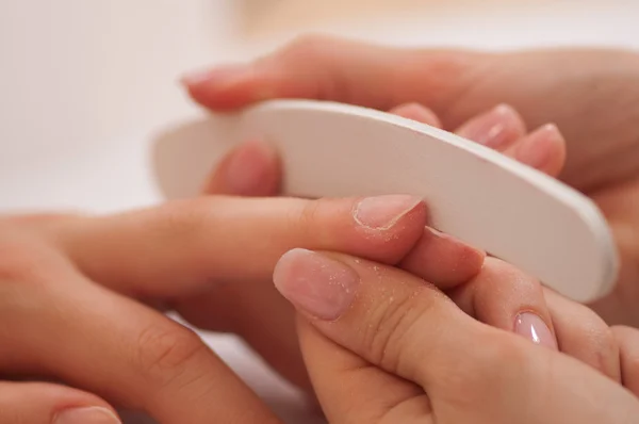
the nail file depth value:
13 inches.
